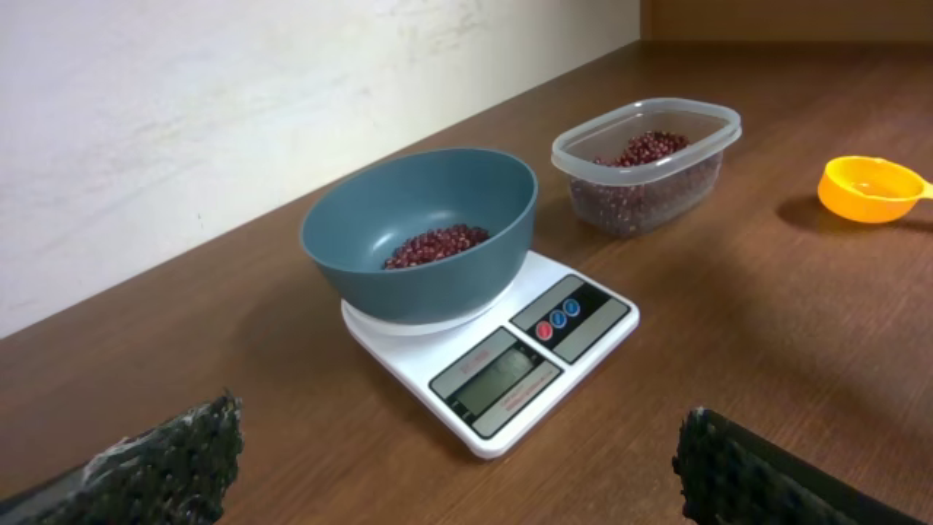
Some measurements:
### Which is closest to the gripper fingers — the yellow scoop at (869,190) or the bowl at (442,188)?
bowl

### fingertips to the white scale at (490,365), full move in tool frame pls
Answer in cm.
1.5 right; 12.2 down; 17.5 forward

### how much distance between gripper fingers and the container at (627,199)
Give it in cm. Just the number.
33.5

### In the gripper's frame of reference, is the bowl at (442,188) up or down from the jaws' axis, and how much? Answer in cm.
5.0 down

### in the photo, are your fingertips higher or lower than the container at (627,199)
lower

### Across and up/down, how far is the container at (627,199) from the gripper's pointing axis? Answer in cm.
13.2 right; 5.2 down

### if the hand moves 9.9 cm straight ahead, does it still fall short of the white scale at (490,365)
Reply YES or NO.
YES

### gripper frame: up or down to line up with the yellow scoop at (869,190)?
down

